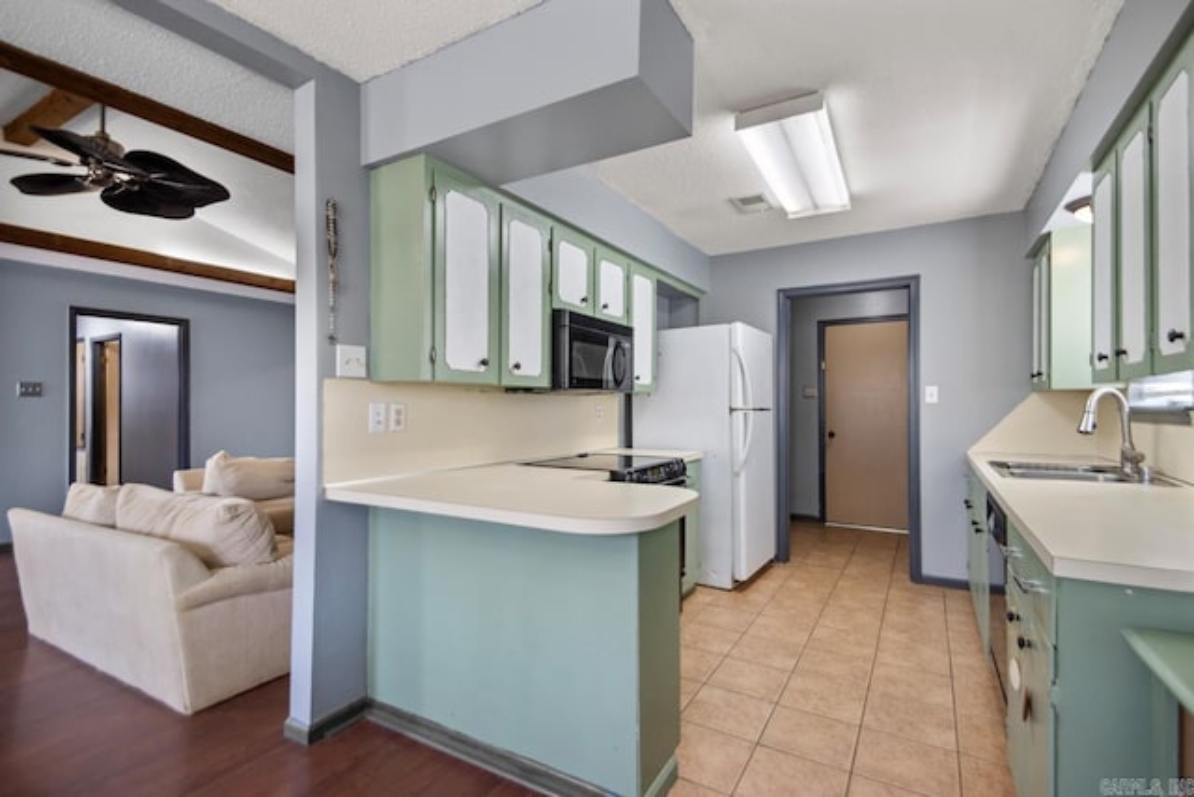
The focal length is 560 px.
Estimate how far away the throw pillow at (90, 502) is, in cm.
264.5
